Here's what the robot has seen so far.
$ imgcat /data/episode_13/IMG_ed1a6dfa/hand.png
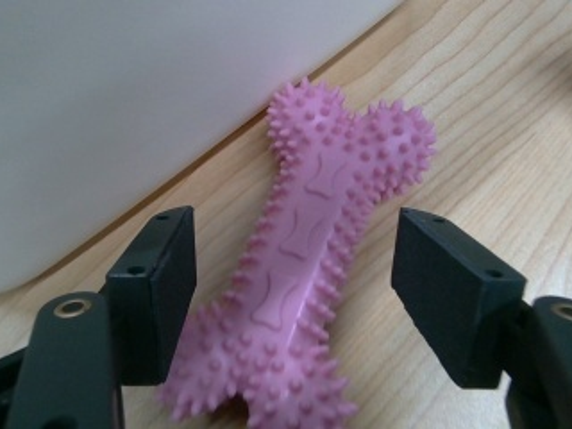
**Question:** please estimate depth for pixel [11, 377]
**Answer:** It's about 2.4 inches away.

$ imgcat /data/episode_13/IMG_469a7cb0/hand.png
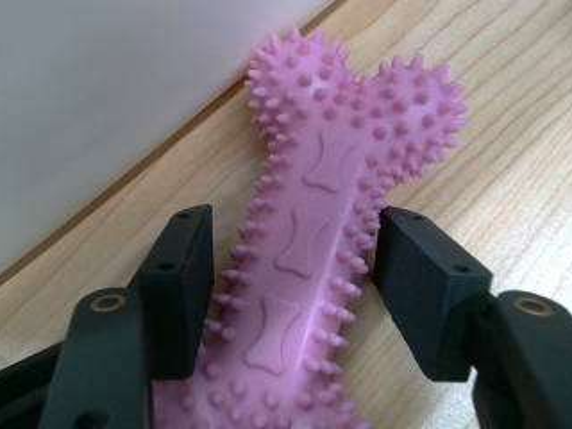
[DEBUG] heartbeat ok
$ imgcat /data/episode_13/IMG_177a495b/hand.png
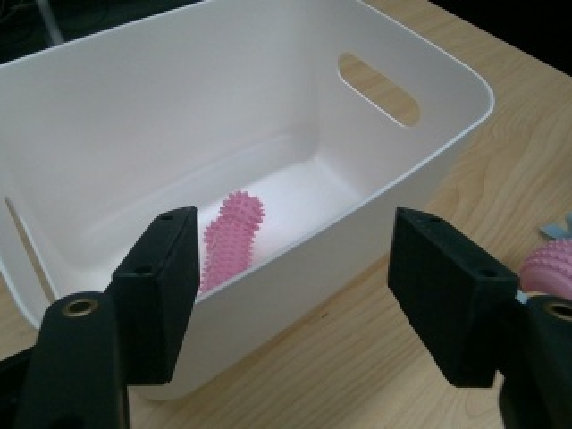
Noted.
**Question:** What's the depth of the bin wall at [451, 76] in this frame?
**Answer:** Close to 9.6 inches.

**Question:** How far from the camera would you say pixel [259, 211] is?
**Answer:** About 11.0 inches.

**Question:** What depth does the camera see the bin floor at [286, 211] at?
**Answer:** Maybe 13.3 inches.

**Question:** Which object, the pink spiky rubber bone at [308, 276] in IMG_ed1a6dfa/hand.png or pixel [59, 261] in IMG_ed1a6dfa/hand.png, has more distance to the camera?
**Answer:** Pixel [59, 261] in IMG_ed1a6dfa/hand.png is more distant.

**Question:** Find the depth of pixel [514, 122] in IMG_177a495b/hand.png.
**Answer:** About 17.6 inches from the camera.

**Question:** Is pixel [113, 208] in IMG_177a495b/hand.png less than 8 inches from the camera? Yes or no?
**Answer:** No.

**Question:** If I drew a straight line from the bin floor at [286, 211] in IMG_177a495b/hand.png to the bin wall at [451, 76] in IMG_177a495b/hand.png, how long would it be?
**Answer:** Looks like 6.3 inches.

